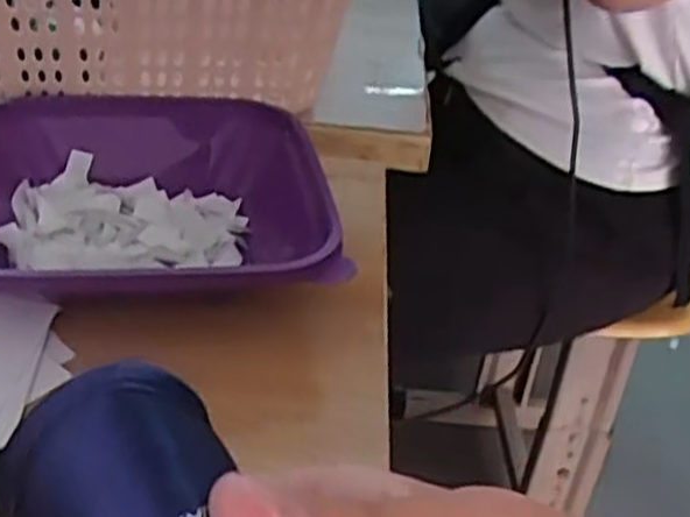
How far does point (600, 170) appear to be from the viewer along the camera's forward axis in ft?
2.521

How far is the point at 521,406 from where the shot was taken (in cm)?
123.9

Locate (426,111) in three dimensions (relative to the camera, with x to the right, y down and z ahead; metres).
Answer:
(0.051, -0.092, 0.558)

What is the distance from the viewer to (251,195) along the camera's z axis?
484 mm

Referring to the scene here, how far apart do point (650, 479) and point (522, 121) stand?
62.2cm

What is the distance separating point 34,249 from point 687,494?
3.357 ft

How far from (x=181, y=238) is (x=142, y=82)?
0.371 ft

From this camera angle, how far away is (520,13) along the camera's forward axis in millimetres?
726

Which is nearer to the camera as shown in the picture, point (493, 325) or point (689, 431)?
point (493, 325)

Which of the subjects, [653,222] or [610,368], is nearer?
[653,222]

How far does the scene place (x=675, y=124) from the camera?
0.752 meters

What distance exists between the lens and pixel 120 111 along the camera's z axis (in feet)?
1.554

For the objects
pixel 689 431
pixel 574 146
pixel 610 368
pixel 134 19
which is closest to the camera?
pixel 134 19

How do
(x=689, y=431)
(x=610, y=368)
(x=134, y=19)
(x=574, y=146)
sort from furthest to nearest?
(x=689, y=431) > (x=610, y=368) > (x=574, y=146) > (x=134, y=19)

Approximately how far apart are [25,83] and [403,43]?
27.4 cm

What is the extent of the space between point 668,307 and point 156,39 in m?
0.583

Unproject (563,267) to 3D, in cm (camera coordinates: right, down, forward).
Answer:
(19.6, 0.8, 80.6)

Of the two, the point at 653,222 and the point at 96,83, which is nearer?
the point at 96,83

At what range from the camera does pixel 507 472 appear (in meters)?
1.268

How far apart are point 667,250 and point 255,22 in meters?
0.508

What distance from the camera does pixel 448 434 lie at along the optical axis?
4.034 feet

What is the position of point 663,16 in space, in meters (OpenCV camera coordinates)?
(0.214, -0.163, 0.608)

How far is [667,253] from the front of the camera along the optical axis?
0.831 meters
